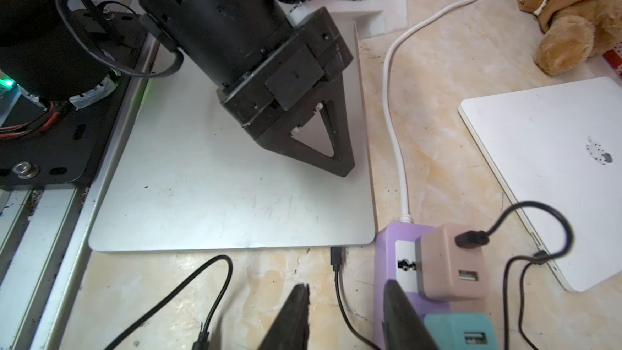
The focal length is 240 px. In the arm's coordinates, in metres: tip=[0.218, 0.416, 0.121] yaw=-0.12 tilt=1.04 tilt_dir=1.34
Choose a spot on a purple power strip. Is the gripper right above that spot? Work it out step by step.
Purple power strip: at (387, 249)
Spot straight below the gripper: (316, 315)
Offset right in the picture ≈ 0.049 m
Offset up in the picture ≈ 0.041 m
Picture right, in the arm's axes = (cos(yaw), sin(yaw)) = (cos(-0.12), sin(-0.12)) = (0.993, -0.120)
Picture up, in the arm's axes = (-sin(yaw), cos(yaw)) = (0.120, 0.993)
Move = offset right · picture right + offset up · picture up = 0.049 · (0.993, -0.120) + 0.041 · (0.120, 0.993) = (0.054, 0.035) m
Target = tip + move = (0.218, 0.416) + (0.054, 0.035) = (0.272, 0.451) m
Length of the move = √(0.054² + 0.035²) = 0.064 m
Lined up (within 0.02 m)? 0.064 ≥ 0.02, so no
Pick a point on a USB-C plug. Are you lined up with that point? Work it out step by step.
USB-C plug: at (336, 255)
Spot straight below the gripper: (316, 315)
Offset right in the picture ≈ 0.012 m
Offset up in the picture ≈ 0.040 m
Picture right, in the arm's axes = (cos(yaw), sin(yaw)) = (cos(-0.12), sin(-0.12)) = (0.993, -0.120)
Picture up, in the arm's axes = (-sin(yaw), cos(yaw)) = (0.120, 0.993)
Move = offset right · picture right + offset up · picture up = 0.012 · (0.993, -0.120) + 0.040 · (0.120, 0.993) = (0.017, 0.038) m
Target = tip + move = (0.218, 0.416) + (0.017, 0.038) = (0.235, 0.454) m
Length of the move = √(0.017² + 0.038²) = 0.042 m
Lined up (within 0.02 m)? 0.042 ≥ 0.02, so no
